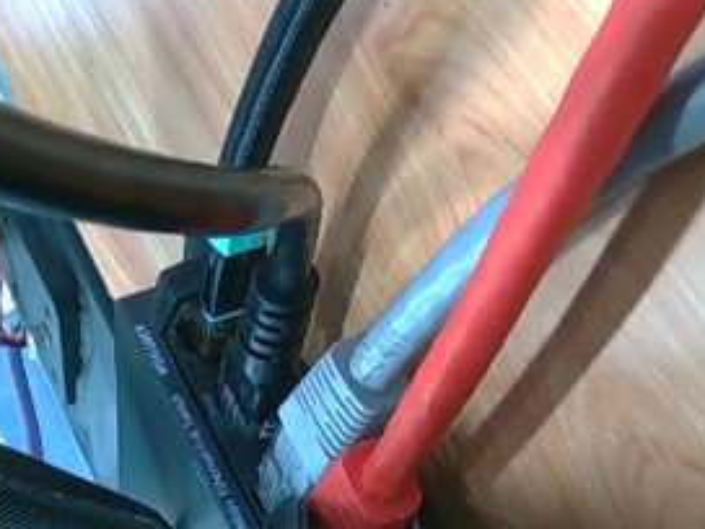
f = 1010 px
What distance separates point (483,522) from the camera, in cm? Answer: Maybe 13.2 cm.
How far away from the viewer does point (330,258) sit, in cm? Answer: I'd estimate 15.1 cm.
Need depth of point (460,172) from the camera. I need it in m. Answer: It's about 0.114 m away.
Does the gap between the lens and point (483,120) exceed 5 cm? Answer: Yep.
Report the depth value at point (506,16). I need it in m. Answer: I'd say 0.099 m.
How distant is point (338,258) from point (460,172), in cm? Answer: About 3.9 cm, straight-line.
